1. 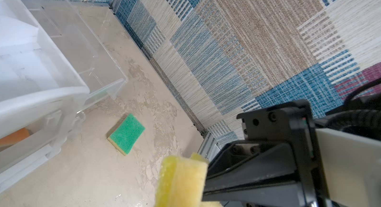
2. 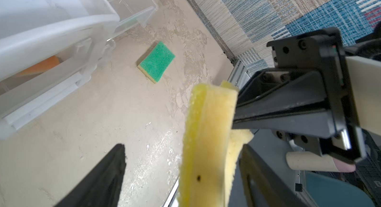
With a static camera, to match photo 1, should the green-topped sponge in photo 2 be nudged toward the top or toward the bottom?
Toward the bottom.

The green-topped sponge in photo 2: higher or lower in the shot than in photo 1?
Higher.

